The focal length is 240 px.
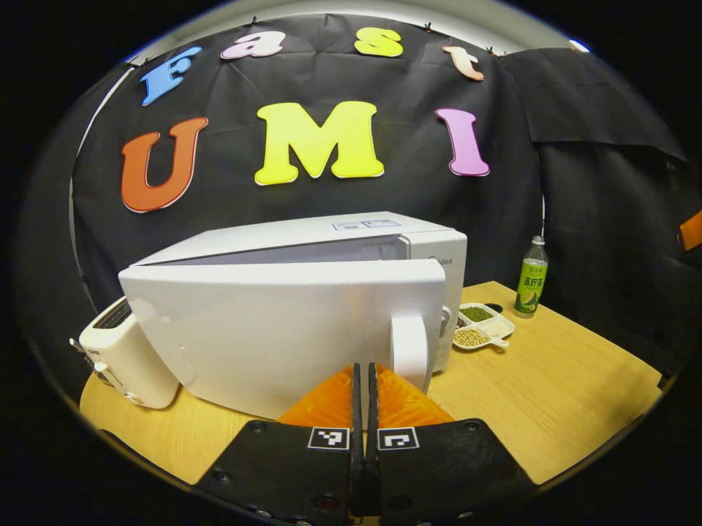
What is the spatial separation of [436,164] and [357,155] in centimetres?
24.8

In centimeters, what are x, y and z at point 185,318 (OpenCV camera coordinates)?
(-14.8, 5.3, 16.3)

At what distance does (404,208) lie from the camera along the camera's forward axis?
2.167ft

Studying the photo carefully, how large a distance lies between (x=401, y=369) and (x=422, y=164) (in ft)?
2.235

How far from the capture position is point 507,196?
2.313 feet

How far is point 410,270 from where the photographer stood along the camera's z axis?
5.71 inches

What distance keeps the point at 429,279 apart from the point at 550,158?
3.457 ft

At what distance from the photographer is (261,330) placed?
0.522 feet

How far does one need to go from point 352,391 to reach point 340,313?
59 mm

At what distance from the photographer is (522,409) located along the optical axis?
19.4 cm

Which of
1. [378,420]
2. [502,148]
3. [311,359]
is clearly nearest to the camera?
[378,420]

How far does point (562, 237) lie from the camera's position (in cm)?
67.5

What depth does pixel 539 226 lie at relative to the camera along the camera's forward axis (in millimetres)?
760

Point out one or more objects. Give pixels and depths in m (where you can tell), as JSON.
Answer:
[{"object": "white door", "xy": [278, 329], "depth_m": 0.157}, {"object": "light wooden table", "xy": [564, 394]}, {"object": "white boxy microwave oven", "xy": [314, 248], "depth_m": 0.235}, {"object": "white toaster", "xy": [125, 358]}, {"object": "green label", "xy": [532, 277], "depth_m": 0.385}]

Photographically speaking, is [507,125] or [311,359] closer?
[311,359]

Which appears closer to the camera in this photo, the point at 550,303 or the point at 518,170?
the point at 518,170

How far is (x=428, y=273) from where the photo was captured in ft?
0.462

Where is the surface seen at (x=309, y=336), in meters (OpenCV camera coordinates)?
(-0.030, 0.059, 0.157)
